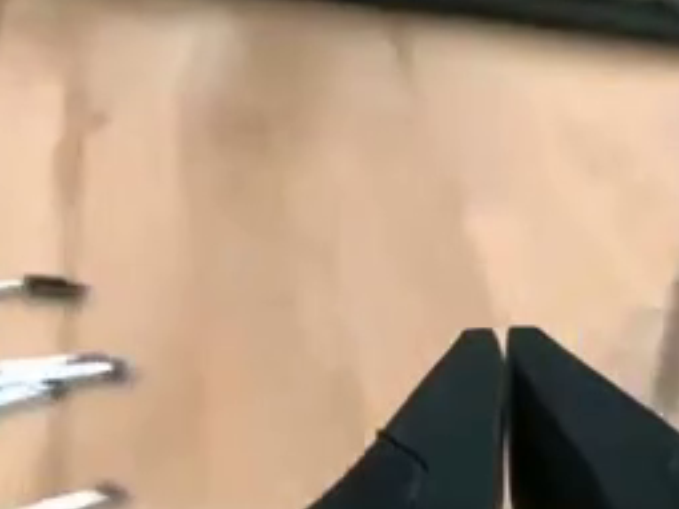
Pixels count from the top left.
Q: Is it the point at (235, 1) or the point at (352, 262) that's farther from the camera?
A: The point at (235, 1)
Q: I'd like the distance from the camera to the point at (536, 211).
A: 464 millimeters
Q: Need depth of the point at (25, 291) from the camera.
A: 351 millimeters
Q: Please tell me the depth of the point at (648, 457) as seen from the camera.
A: 69 millimeters
